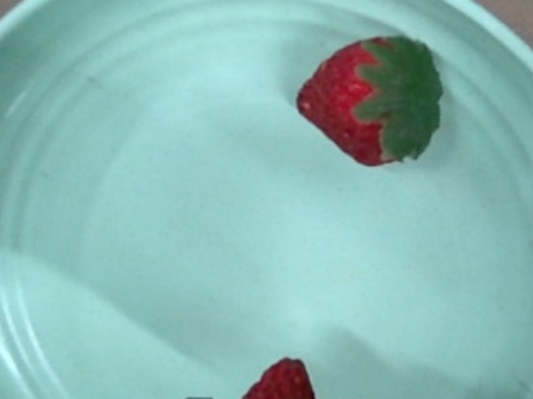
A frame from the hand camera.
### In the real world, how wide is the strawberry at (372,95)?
2.9 cm

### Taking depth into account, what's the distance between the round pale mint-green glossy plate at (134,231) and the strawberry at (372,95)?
8.5 cm

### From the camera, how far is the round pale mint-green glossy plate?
19.1 cm

